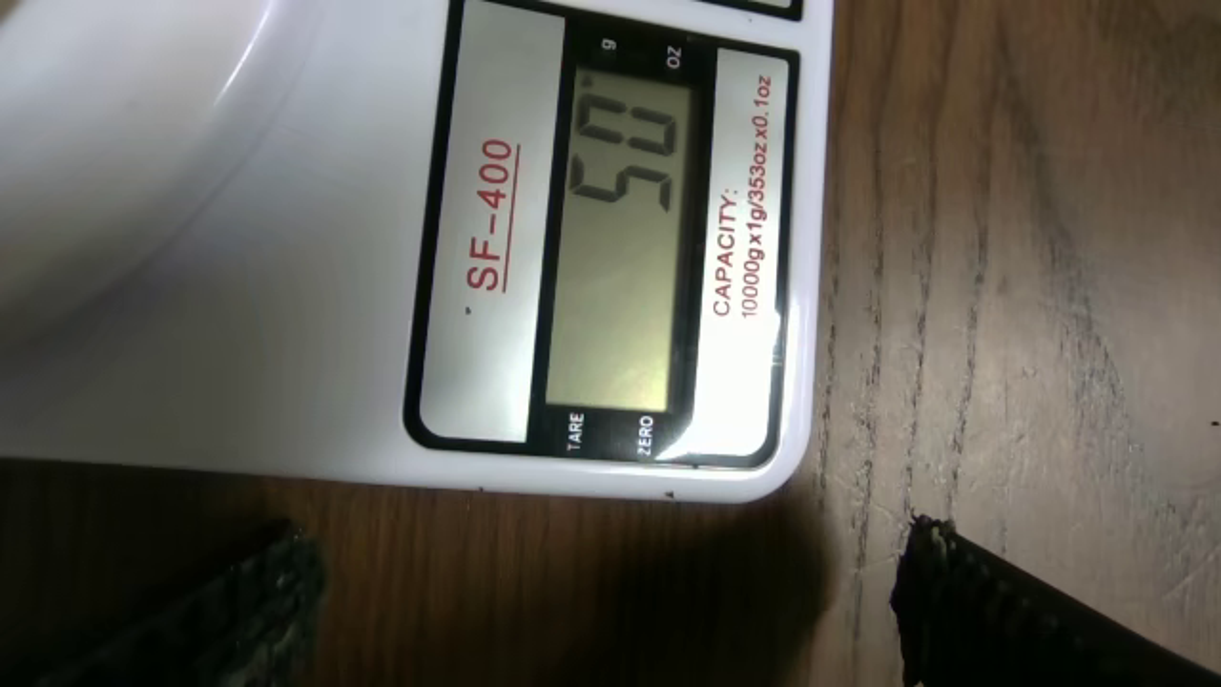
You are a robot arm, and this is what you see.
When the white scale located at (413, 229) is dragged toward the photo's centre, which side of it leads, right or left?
right

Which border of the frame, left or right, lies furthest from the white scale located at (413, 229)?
right

